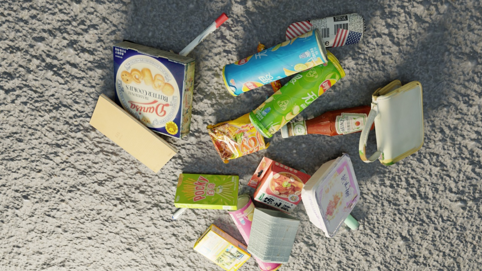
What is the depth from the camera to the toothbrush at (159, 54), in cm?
77.0
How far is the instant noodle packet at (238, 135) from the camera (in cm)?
83.0
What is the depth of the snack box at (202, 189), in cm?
87.2
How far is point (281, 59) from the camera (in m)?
0.679
